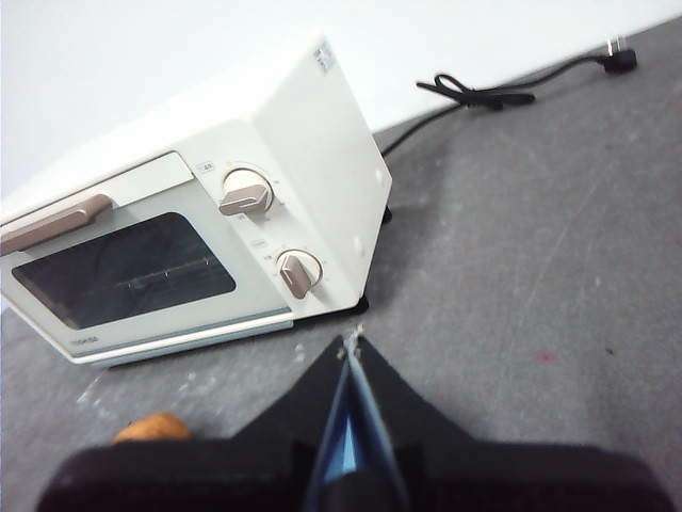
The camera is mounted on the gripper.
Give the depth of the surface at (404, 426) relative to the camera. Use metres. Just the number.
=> 0.083
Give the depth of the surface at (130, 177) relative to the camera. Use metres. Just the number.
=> 0.357
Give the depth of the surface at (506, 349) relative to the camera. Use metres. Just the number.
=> 0.333
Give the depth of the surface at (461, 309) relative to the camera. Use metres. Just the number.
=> 0.382
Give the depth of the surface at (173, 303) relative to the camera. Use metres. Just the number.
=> 0.452
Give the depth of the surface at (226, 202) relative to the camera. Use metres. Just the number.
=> 0.333
